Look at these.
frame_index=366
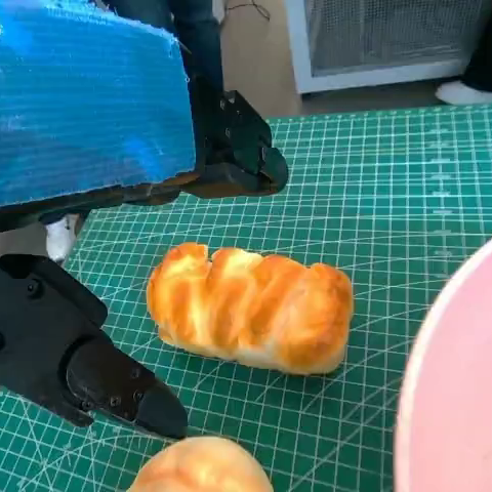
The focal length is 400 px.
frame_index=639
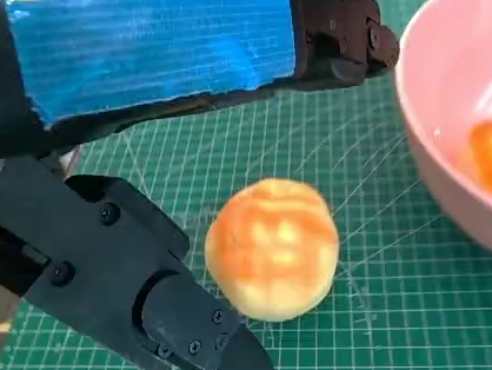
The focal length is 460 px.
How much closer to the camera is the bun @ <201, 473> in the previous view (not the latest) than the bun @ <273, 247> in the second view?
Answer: 7.2 cm.
